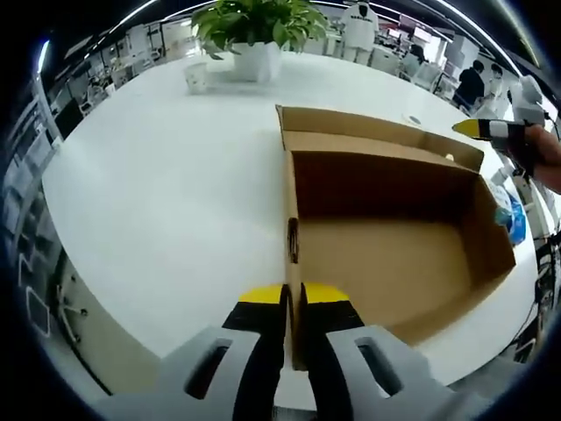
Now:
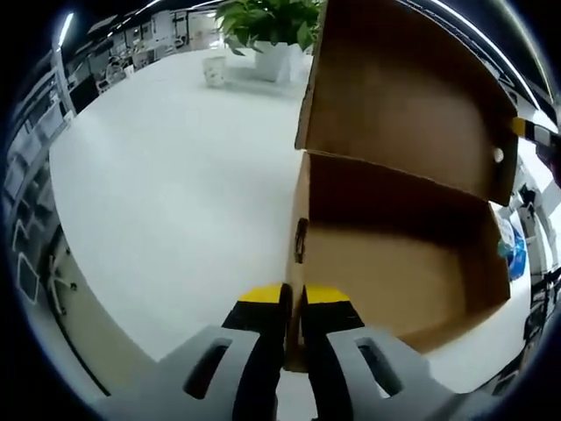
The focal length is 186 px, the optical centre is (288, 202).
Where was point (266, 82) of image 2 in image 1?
[247, 83]
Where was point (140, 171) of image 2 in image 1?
[134, 186]
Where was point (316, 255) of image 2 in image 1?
[313, 247]
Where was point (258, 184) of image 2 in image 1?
[249, 185]
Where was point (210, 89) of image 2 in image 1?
[194, 97]
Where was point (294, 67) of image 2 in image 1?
[274, 65]
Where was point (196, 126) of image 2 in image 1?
[183, 135]
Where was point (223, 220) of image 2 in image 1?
[220, 224]
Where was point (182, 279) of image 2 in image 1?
[187, 286]
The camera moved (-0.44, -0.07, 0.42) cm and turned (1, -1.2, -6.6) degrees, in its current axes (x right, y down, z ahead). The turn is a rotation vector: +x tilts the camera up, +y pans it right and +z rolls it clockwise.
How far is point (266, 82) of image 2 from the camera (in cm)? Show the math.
In image 1: (247, 83)
Lens distortion: too large to triangulate
Depth by eye ≈ 44.2 cm
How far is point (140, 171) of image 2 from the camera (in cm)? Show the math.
In image 1: (134, 186)
Lens distortion: too large to triangulate
Depth by eye ≈ 23.2 cm
